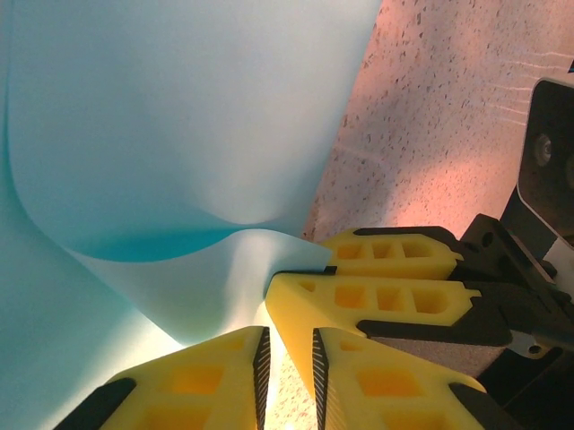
The range from the camera to pixel [38, 225] is 7 cm.
The camera sees pixel [376, 148] at a depth of 16 cm.
The distance from the camera to pixel [241, 384] is 6 cm.
In the depth comparison of pixel [508, 93] and pixel [149, 78], the closer one is pixel [149, 78].
The camera's distance to pixel [170, 370] comes out to 7 cm.
The camera is separated from pixel [17, 239] by 7 cm.
Measured in 3D, the distance from pixel [376, 148] to pixel [170, 370] is 13 cm.
